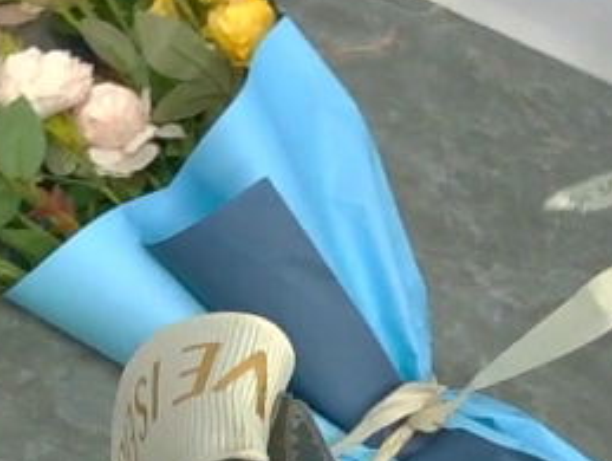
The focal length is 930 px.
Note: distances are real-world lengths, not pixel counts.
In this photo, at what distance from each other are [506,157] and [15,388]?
1.363ft

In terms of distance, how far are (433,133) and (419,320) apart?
195mm

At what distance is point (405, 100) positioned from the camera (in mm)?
712

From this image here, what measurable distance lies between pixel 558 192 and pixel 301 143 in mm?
289

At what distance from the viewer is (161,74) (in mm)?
535

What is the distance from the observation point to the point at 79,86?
0.513 metres

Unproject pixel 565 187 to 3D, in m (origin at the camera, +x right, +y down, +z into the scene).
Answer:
(0.200, -0.032, 0.724)

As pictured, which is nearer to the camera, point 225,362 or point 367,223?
point 225,362

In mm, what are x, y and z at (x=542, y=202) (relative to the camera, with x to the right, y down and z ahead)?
(178, -20, 706)

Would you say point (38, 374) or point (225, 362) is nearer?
point (225, 362)

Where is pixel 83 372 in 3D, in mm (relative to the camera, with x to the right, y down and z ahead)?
(-120, 76, 490)

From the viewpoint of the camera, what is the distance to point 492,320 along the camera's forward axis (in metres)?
0.622

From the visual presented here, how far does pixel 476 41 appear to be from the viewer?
78.5cm

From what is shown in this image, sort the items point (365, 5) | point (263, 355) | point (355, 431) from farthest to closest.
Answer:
point (365, 5) > point (355, 431) > point (263, 355)

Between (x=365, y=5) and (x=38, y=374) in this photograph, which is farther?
(x=365, y=5)

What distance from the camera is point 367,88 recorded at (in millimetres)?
703

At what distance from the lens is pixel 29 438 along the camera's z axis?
18.06 inches

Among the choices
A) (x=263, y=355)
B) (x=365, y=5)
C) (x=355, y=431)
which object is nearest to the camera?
(x=263, y=355)

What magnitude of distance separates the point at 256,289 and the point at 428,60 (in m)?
0.357

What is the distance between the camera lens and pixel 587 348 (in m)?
0.637

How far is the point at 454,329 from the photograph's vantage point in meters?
0.604

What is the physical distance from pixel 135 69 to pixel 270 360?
446 millimetres

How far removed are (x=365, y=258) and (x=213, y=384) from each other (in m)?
0.399
